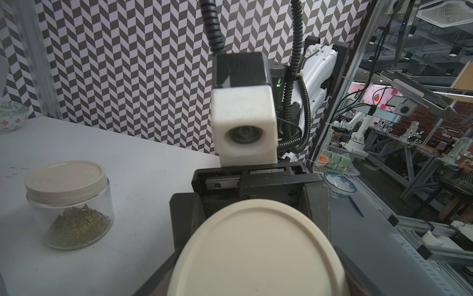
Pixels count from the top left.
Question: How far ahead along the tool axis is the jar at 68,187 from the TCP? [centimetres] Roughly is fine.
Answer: approx. 11 cm

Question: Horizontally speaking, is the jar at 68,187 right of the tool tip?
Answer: no

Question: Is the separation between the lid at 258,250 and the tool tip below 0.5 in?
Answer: no

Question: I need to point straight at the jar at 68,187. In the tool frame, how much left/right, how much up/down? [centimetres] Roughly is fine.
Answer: left by 24 cm; down by 4 cm

